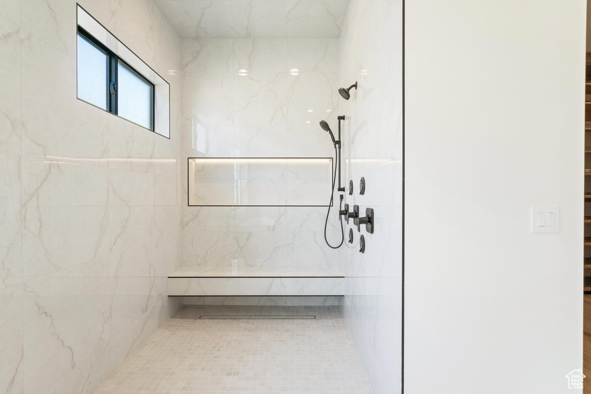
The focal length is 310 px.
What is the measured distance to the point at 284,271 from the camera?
10.1ft

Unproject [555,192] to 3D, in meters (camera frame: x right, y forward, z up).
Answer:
(0.90, 1.08, 0.02)

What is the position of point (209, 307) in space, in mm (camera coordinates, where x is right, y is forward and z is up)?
(-883, 3191, -1125)

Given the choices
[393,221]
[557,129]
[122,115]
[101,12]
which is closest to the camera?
[557,129]

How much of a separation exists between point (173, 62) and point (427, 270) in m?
2.91

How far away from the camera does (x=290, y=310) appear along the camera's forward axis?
10.2 ft

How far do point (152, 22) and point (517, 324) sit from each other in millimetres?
3086

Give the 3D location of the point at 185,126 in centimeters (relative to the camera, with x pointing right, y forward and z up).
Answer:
(-112, 319, 72)

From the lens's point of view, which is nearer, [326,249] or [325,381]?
[325,381]

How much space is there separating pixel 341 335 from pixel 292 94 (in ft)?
7.58

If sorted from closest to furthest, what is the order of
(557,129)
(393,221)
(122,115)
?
(557,129) → (393,221) → (122,115)

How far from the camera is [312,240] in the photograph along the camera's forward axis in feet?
10.5

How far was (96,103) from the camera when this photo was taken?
80.1 inches

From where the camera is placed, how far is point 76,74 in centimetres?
170

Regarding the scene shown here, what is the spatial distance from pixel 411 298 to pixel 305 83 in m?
2.51

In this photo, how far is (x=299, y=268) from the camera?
3.17 metres

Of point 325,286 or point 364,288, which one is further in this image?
point 325,286

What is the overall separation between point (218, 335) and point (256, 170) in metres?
1.59

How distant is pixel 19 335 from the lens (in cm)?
132

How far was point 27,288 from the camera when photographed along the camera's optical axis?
1365 millimetres

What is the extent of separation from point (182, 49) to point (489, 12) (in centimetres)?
292

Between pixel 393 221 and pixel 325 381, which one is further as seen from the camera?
pixel 325 381

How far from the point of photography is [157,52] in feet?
8.76
